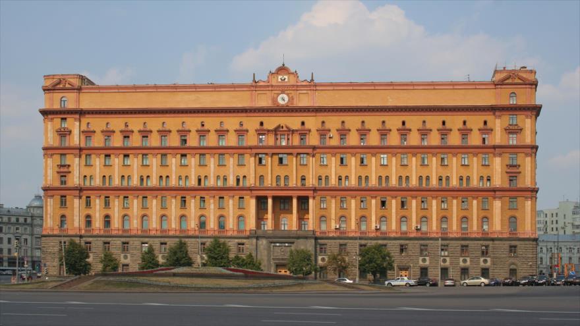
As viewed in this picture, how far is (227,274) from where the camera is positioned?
7675 cm

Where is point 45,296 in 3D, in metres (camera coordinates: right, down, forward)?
(-16.18, 8.82, 58.09)

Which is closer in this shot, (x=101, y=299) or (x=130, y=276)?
(x=101, y=299)

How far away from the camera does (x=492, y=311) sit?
4347 centimetres

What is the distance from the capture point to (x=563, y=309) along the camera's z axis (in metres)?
46.3

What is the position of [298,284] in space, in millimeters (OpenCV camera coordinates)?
(731, 9960, 72000)

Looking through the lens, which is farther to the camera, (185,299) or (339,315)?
(185,299)

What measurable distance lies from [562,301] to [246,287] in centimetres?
2389

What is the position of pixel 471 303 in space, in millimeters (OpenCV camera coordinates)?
(10952, 8467, 52875)

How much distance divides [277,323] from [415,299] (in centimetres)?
2417

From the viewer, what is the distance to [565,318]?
39.5 metres

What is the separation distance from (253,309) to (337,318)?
22.2 ft

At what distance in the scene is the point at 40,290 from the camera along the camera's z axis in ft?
221

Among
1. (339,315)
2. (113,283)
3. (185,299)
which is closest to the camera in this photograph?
(339,315)

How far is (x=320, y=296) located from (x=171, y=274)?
63.0ft

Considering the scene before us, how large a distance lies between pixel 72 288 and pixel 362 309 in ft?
106

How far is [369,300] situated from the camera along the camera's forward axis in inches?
2137

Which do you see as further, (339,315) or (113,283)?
(113,283)

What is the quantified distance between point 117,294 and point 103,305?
15.7m

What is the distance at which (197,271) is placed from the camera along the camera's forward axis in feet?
253

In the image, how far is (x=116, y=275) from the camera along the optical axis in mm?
75125

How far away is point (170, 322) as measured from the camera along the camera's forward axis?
1427 inches

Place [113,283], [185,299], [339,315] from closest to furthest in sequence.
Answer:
[339,315] < [185,299] < [113,283]
